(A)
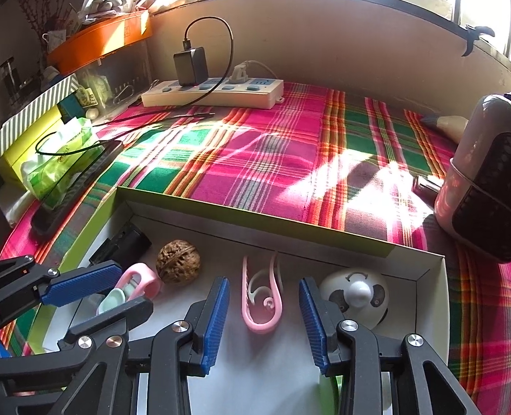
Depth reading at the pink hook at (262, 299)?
about 12 centimeters

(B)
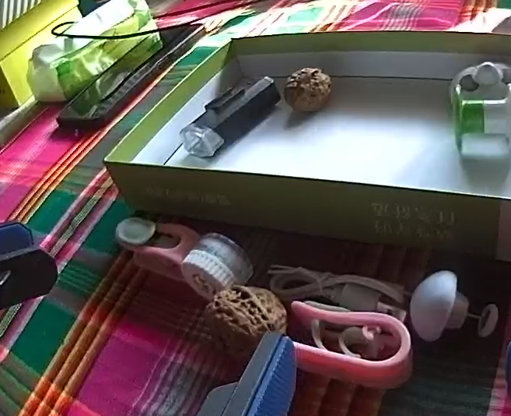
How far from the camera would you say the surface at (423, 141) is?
about 24 centimeters

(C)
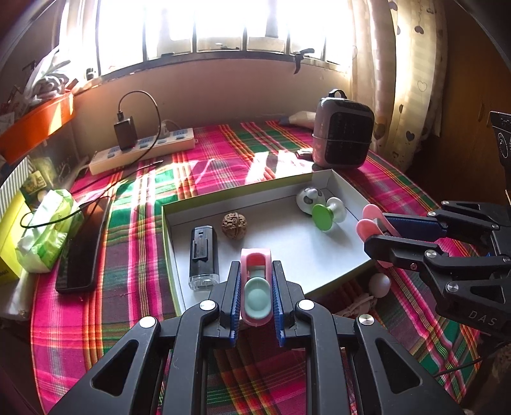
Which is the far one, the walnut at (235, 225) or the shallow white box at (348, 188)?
the shallow white box

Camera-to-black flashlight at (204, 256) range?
about 17 centimeters

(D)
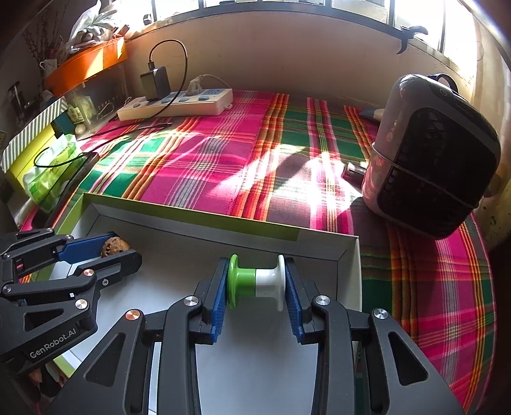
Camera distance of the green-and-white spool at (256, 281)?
about 10 centimeters

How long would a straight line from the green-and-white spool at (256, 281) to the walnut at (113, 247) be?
about 11 centimeters

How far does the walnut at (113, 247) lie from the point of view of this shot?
about 12 centimeters

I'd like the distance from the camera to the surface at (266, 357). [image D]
about 10 centimeters

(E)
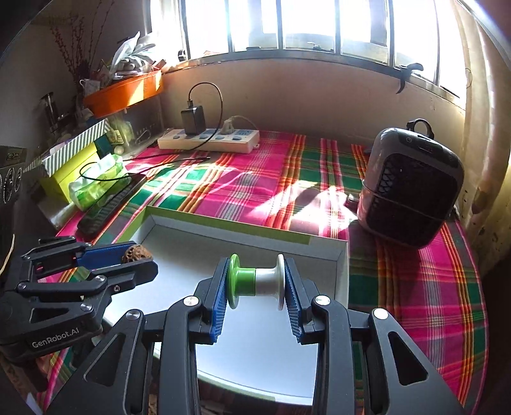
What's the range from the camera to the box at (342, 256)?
about 17 centimeters

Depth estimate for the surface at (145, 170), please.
about 34 centimeters

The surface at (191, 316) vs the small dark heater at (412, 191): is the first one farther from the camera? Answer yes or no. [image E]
no

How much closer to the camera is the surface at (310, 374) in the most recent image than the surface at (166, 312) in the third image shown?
4 centimeters

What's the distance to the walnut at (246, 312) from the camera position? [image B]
about 17 centimeters

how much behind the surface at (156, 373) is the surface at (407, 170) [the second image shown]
about 4 centimeters

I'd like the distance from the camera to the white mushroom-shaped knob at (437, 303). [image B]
about 15 centimeters

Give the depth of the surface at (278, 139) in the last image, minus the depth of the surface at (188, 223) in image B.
17 centimeters

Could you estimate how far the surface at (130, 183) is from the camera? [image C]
about 29 centimeters

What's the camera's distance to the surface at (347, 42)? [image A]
about 31 centimeters

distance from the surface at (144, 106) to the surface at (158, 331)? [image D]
about 39 centimeters

